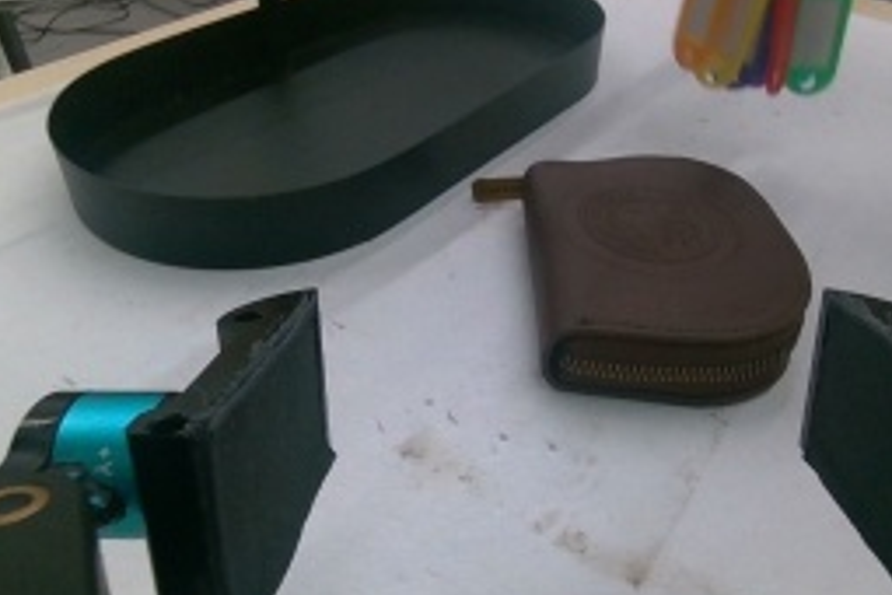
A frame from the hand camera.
Is it true that the brown pouch is anywhere but the left half of the image? -> yes
Should the operator aim the camera further right or left to push the brown pouch out of the frame sooner? -> left
